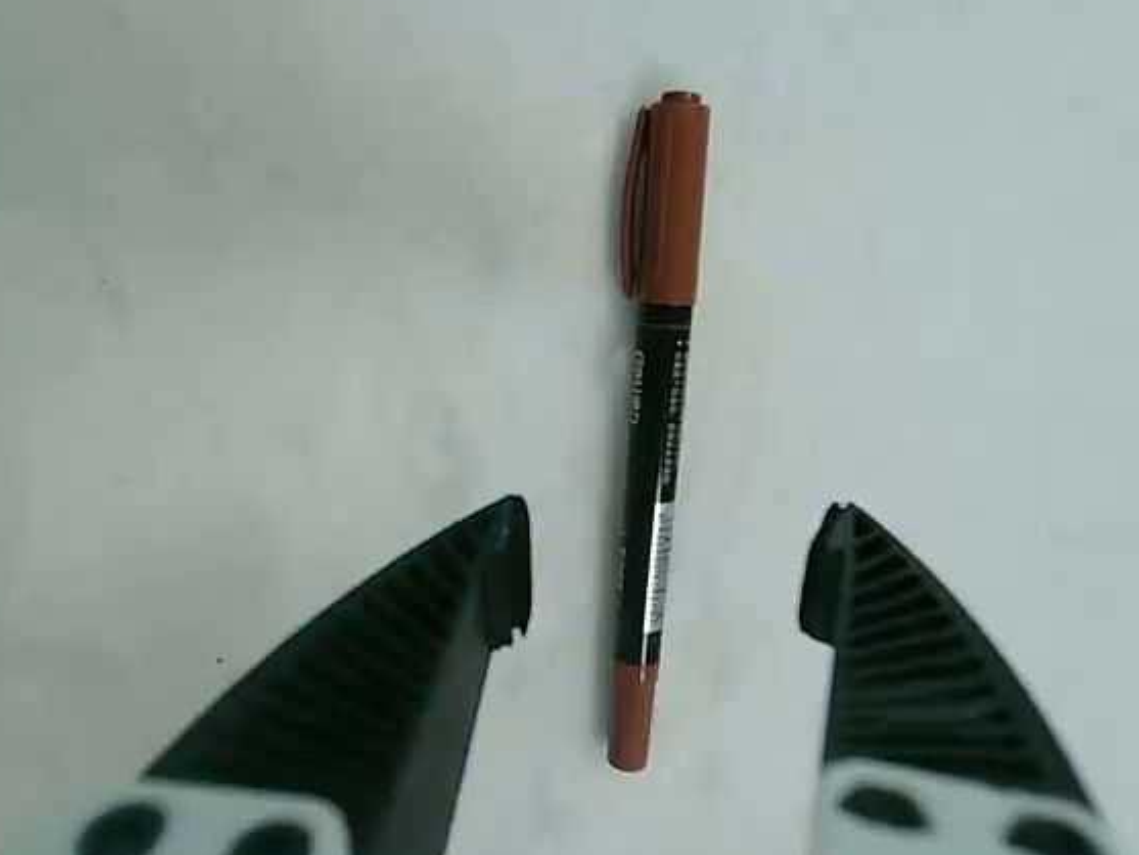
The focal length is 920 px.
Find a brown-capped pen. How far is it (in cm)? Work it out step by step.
Location: (651, 453)
Endpoints: (616, 767), (671, 90)
Size in pixels = √((671 − 616)² + (767 − 90)²) = 679 px
True size ≈ 15.0 cm
Distance from the camera = focal length × true size / size in pixels = 920 × 15.0 / 679 = 20.3 cm
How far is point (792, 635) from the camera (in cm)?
21.7
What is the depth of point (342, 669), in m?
0.097
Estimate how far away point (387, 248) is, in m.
0.191
